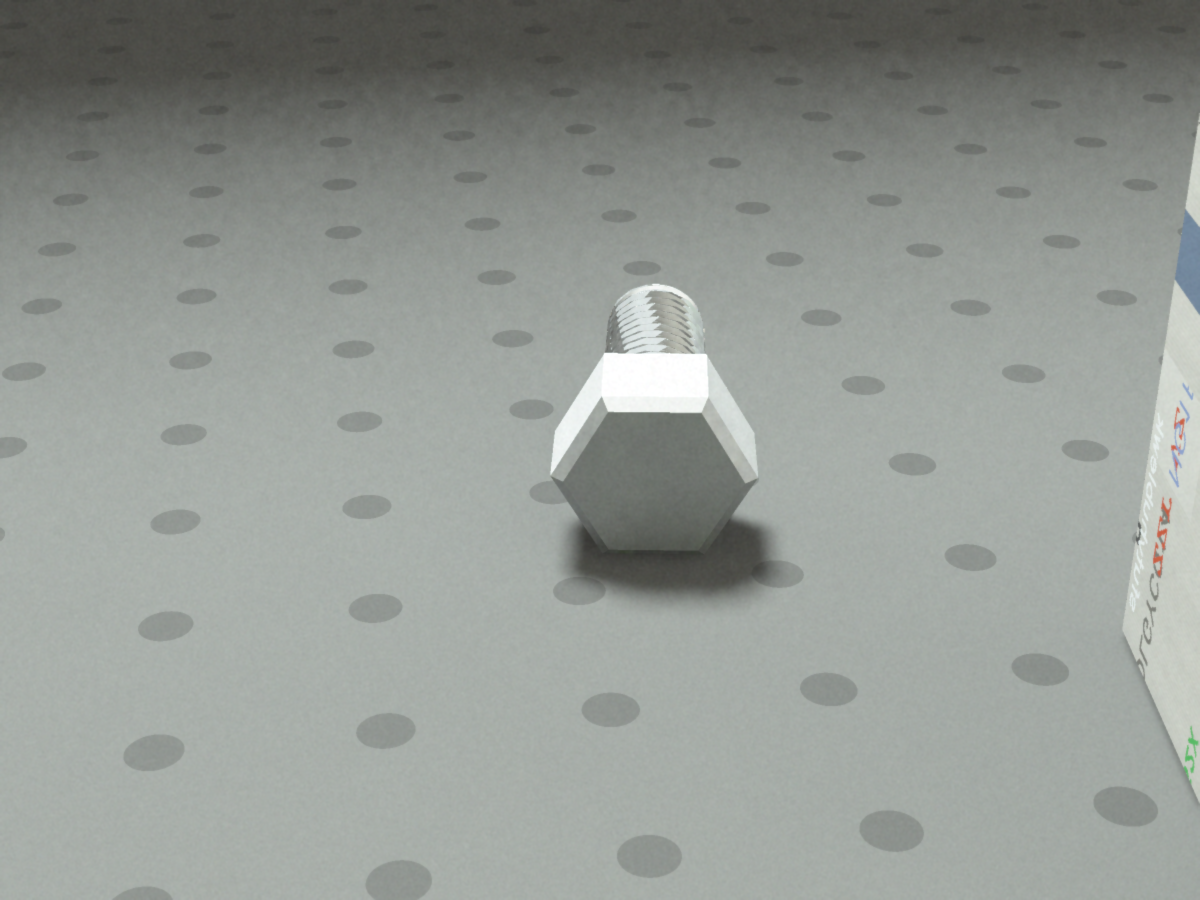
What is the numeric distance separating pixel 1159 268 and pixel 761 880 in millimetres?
194

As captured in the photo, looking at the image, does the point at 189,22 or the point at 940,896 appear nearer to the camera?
the point at 940,896

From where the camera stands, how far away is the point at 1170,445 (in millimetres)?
227

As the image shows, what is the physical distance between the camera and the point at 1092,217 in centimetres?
38.2

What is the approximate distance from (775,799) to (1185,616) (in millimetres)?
53

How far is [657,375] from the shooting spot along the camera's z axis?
26.1 cm

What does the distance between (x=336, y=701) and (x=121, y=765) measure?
27 millimetres

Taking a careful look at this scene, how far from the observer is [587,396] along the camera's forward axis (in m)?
0.26

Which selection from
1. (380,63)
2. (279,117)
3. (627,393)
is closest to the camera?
(627,393)

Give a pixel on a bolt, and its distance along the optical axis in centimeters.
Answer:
[654,434], 25.6 centimeters

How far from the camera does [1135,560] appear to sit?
24.2 cm

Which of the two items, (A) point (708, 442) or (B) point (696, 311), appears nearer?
(A) point (708, 442)

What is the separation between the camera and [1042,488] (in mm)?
283

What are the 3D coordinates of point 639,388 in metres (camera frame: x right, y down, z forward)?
(0.005, -0.008, 0.258)

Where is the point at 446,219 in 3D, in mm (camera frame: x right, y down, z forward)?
(-31, -47, 383)

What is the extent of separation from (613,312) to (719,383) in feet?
0.14

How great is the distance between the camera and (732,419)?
263 mm

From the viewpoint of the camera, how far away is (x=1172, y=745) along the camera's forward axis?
228 millimetres
